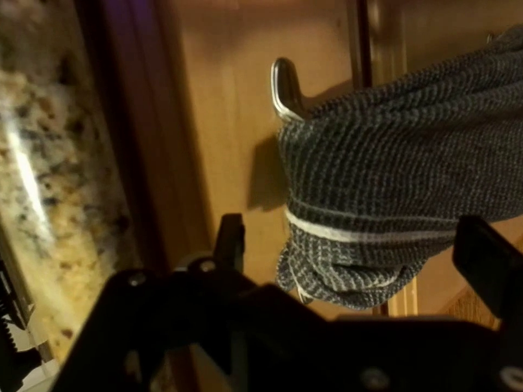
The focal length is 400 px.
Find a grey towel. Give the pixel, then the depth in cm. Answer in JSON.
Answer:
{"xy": [387, 152], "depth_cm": 18.2}

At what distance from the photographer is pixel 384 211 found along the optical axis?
0.18m

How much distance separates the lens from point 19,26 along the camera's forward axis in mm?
108

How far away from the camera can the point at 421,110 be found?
0.18 metres

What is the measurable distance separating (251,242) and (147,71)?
92mm

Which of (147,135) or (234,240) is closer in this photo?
(234,240)

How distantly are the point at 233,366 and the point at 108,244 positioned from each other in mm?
58

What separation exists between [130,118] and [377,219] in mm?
115

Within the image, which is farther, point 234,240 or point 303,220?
point 303,220

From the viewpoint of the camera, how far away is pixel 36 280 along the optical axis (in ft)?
0.41

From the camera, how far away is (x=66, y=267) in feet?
0.41

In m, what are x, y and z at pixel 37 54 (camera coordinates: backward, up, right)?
(-0.111, 0.039, -0.061)

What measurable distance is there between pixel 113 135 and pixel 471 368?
0.458ft

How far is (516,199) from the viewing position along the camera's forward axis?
22.3cm

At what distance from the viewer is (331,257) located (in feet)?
0.59

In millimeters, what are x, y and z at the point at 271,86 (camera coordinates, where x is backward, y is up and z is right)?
(-196, 54, 5)

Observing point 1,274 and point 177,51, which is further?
point 1,274

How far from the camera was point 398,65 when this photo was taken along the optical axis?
271mm
